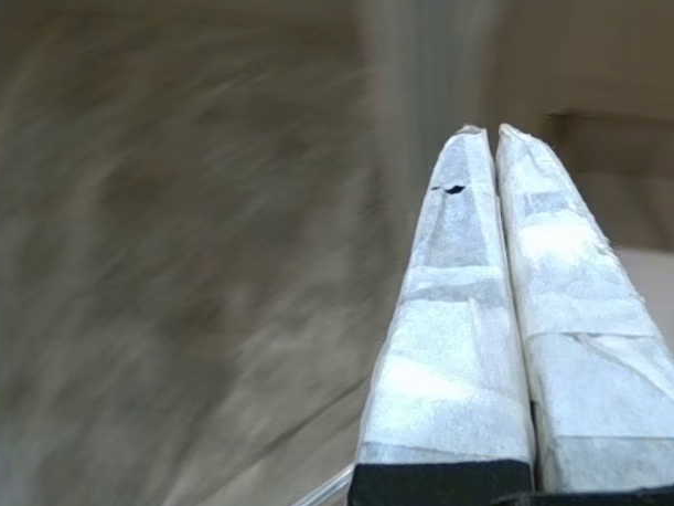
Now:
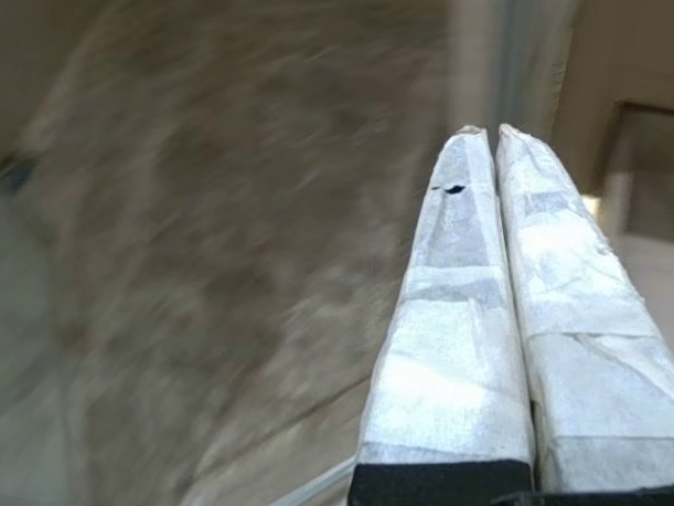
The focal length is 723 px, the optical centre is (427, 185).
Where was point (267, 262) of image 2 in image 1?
[216, 298]
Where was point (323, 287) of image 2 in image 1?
[276, 319]
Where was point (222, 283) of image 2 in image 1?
[171, 323]
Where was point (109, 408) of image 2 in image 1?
[61, 464]
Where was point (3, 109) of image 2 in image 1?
out of view
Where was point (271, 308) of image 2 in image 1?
[223, 345]
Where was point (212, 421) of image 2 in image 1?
[169, 469]
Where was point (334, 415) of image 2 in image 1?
[295, 451]
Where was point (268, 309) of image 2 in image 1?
[220, 347]
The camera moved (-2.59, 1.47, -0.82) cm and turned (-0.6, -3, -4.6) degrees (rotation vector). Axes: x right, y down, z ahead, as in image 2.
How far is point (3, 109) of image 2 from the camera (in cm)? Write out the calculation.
In image 1: out of view, so can't triangulate
Depth by eye ≈ 114.4 cm
